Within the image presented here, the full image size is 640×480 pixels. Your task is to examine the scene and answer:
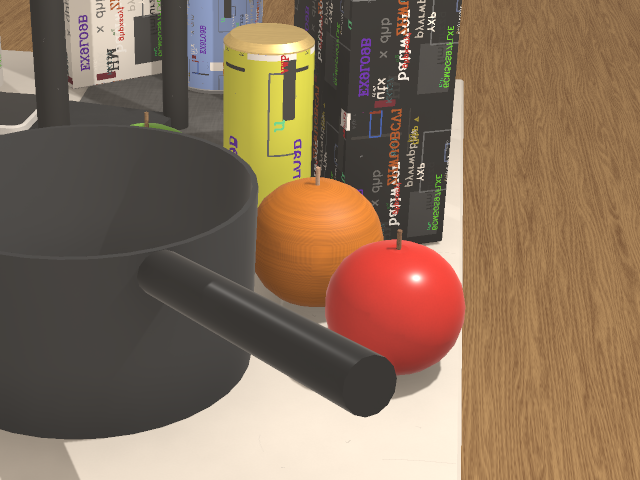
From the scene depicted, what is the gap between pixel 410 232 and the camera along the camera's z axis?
77.9 cm

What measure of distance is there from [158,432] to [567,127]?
10.354ft

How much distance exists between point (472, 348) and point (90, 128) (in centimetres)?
183.0

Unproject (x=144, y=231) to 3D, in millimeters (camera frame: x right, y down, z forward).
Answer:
(-100, -5, 716)

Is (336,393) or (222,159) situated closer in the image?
(336,393)

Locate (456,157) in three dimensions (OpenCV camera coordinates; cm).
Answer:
(10.1, -6.1, 92.8)

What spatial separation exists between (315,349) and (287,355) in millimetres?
16

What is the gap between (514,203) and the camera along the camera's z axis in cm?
310.5

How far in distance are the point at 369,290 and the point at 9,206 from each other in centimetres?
21.4

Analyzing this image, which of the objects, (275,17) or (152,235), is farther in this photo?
(275,17)

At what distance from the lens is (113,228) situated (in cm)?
71.7

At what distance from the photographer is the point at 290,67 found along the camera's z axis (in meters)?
0.71

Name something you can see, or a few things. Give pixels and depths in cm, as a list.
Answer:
- can [269, 101]: 71.3 cm

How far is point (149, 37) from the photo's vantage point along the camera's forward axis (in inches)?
41.64

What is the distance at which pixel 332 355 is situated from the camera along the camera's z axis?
425 mm

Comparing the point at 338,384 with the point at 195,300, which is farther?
the point at 195,300

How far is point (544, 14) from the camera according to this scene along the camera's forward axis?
4750 mm

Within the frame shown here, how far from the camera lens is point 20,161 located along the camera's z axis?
684 millimetres
